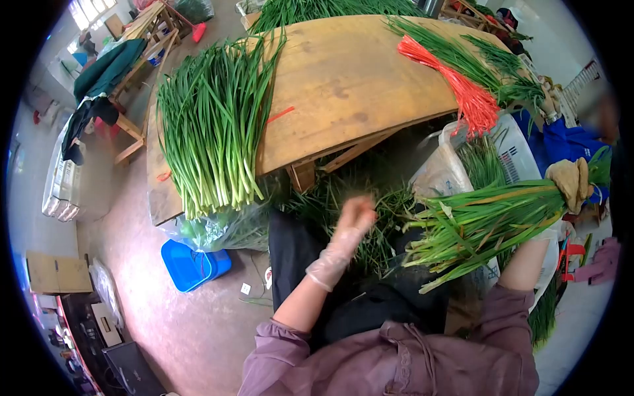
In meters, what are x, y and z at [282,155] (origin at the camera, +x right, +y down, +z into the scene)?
(-0.061, -0.064, 0.347)

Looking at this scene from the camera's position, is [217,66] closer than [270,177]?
Yes

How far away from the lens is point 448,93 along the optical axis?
15.96 inches

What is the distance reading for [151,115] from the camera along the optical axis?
15.24 inches

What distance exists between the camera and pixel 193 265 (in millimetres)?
808

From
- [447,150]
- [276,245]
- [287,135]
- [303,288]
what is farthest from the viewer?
[276,245]

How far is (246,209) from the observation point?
62.1cm

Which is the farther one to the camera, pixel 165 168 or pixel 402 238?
pixel 402 238

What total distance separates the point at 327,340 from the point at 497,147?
2.916 feet

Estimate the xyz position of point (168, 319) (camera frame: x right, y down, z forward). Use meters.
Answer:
(-0.848, 0.725, 0.742)

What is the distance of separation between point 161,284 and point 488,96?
1.660m

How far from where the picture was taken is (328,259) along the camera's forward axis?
33.3 cm

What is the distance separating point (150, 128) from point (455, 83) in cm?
81.5

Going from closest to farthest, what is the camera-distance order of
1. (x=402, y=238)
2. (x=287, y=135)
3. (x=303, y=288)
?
(x=303, y=288) < (x=287, y=135) < (x=402, y=238)

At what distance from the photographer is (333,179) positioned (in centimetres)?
67.3

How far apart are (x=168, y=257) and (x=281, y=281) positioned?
0.608 meters

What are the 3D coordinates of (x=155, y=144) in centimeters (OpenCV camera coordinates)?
(-38.1, -11.2, 35.7)

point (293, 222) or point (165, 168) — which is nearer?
point (165, 168)

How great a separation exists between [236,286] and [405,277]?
752 mm

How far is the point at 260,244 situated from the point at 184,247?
19.13 inches

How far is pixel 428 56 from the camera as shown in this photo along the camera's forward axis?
40.3 centimetres

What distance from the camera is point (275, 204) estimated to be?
666 millimetres

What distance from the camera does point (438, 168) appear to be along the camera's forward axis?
0.459 m
